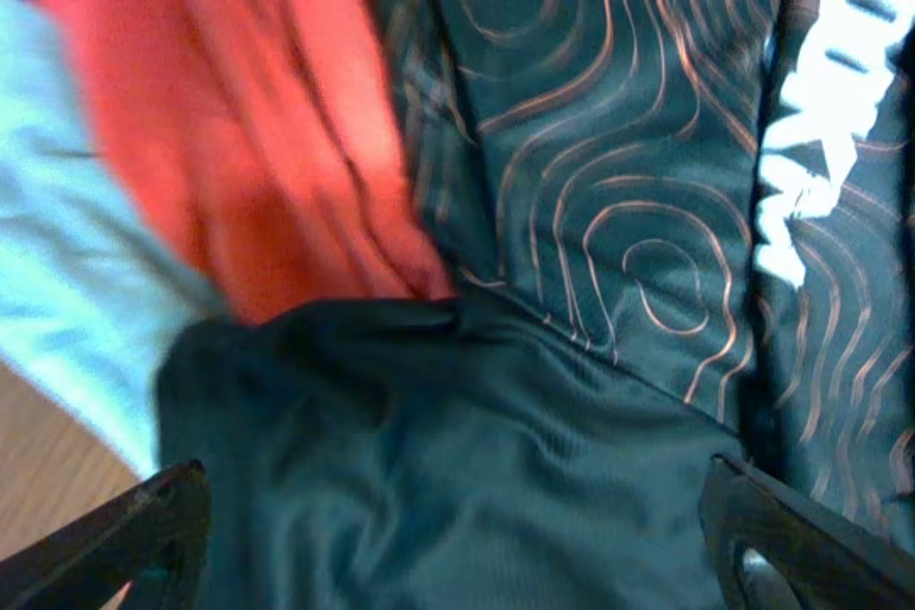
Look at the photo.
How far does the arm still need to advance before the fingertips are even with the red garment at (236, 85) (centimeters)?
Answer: 12.4
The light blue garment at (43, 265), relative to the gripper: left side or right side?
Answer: left
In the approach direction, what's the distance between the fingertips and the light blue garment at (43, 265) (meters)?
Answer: 0.110
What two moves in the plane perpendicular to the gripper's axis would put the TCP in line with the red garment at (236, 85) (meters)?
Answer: left: 0.072 / up: 0.061
